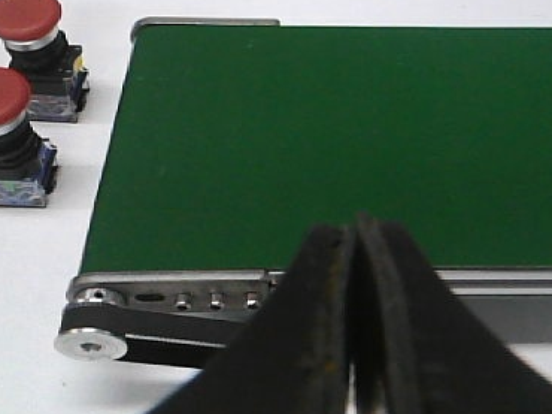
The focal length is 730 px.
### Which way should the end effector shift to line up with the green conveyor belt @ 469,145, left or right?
right

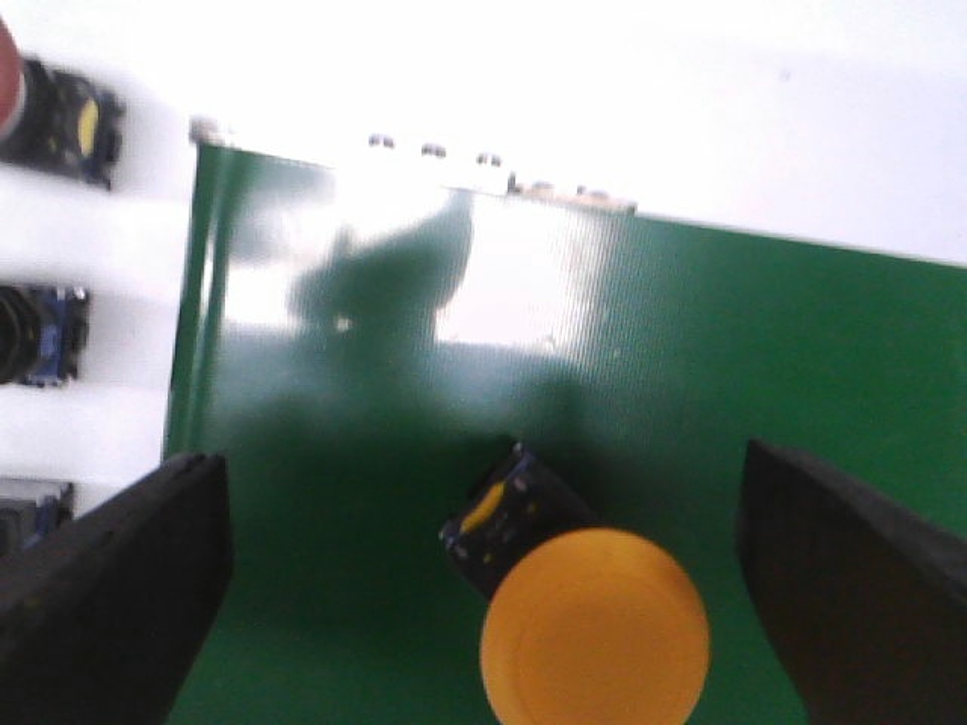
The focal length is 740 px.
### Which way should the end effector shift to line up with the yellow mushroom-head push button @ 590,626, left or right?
right

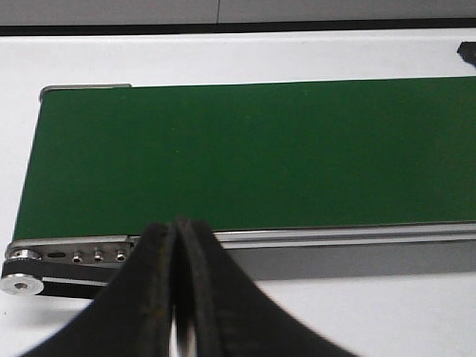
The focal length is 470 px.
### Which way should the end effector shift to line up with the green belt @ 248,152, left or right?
right

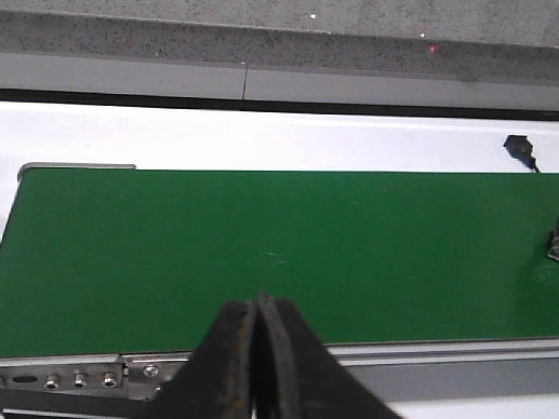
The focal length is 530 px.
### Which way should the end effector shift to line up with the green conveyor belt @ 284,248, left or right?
right

